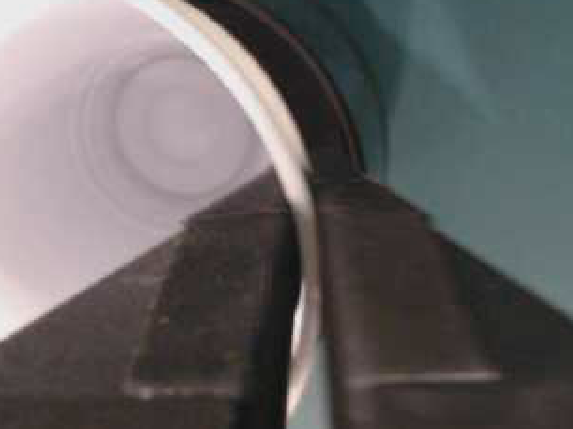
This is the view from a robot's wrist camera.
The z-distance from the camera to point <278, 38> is 0.187 meters.
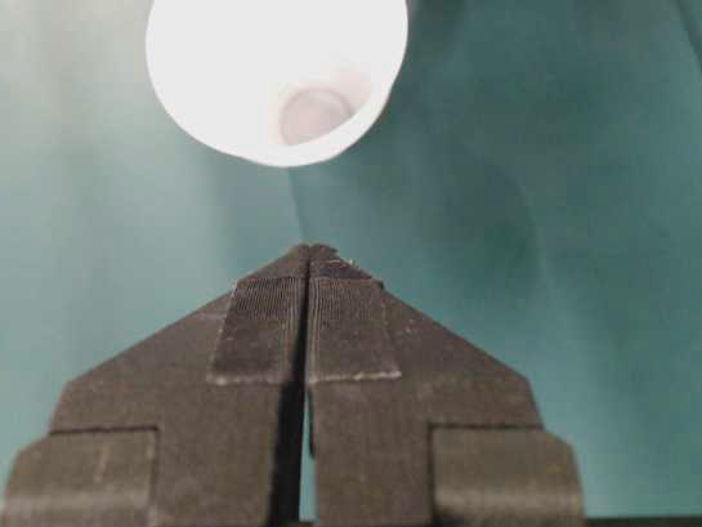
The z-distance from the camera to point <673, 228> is 0.299 meters.
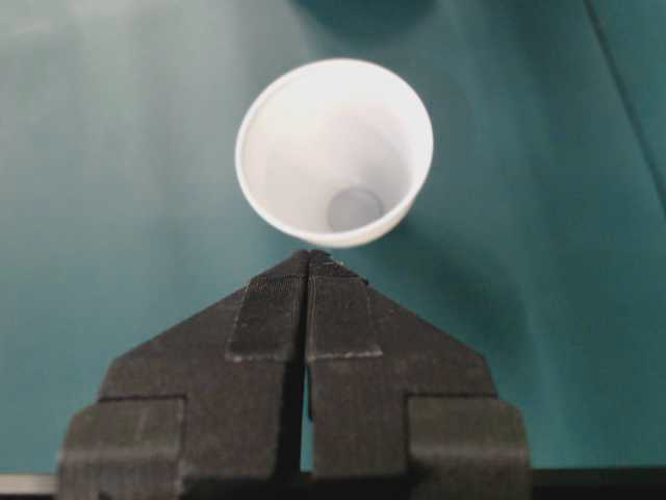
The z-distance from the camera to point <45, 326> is 0.350 meters.
